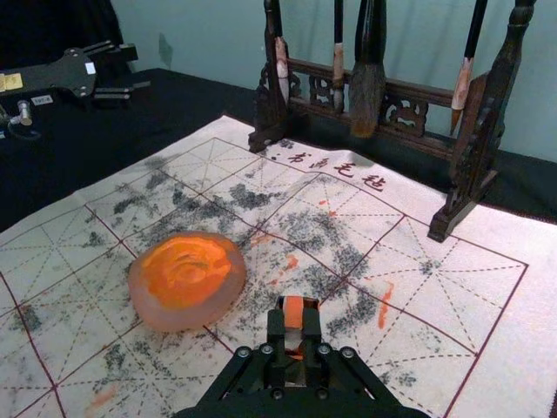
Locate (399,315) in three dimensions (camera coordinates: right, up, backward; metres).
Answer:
(0.086, -0.074, -0.237)

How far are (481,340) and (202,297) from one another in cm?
19.2

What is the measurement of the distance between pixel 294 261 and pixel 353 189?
108mm

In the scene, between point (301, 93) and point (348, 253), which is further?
point (301, 93)

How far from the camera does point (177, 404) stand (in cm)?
21.3

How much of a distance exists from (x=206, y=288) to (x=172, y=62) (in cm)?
68.8

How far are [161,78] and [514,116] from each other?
0.674 meters

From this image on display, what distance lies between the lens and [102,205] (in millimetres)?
398

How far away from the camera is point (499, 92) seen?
0.241m

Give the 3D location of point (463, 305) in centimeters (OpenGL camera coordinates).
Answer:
(13.1, -6.7, -23.9)

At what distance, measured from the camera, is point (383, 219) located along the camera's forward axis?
31.5 cm

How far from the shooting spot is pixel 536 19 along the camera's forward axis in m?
0.310

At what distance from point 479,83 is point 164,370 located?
0.993ft

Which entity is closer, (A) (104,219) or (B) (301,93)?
(A) (104,219)

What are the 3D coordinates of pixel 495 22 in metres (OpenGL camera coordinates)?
(0.212, 0.181, -0.329)

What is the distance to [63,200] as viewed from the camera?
1.358 feet

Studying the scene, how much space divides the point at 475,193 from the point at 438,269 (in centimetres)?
8.4

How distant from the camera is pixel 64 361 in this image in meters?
0.246

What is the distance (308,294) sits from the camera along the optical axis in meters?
0.261

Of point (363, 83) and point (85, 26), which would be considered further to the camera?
point (85, 26)

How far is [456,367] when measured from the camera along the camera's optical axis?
0.675 feet

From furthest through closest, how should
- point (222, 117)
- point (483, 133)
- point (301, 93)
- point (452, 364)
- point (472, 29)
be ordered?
point (222, 117), point (301, 93), point (483, 133), point (472, 29), point (452, 364)

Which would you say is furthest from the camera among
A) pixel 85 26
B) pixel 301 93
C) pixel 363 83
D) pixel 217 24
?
pixel 85 26
